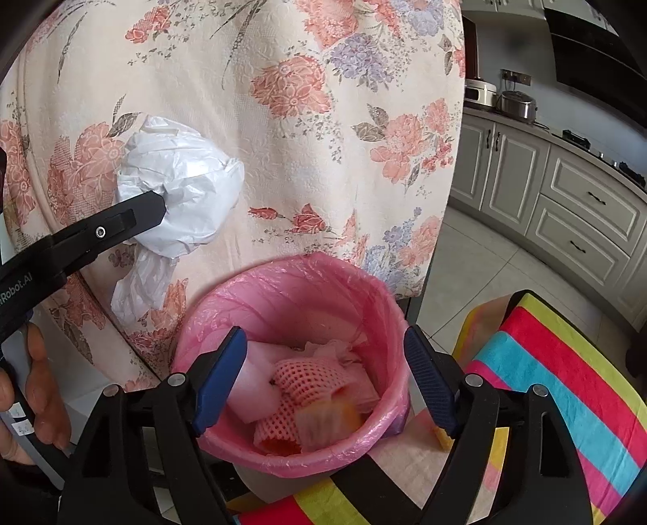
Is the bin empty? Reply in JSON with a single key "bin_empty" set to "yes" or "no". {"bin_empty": "no"}
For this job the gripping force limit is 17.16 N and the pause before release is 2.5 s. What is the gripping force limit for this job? The gripping force limit is 17.16 N.
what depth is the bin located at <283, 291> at ~33.6 centimetres
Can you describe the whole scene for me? A hand-held gripper is pointed at a bin lined with pink plastic, with some netting and other waste inside. A crumpled white plastic bag is in front of a hanging floral cloth above the bin. Colourful striped fabric is on the right, and kitchen cabinets and a counter are in the background.
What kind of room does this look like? It looks like a kitchen with a tiled floor and grey cabinets.
